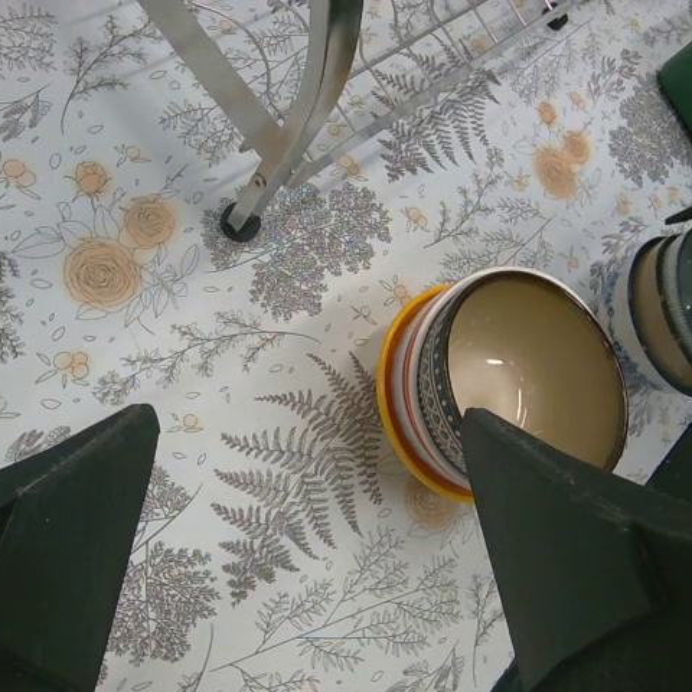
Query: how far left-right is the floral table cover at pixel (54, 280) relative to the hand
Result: Left: 13.5cm
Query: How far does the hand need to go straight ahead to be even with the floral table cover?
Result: 13.4cm
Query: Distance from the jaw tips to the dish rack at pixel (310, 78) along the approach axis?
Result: 13.5cm
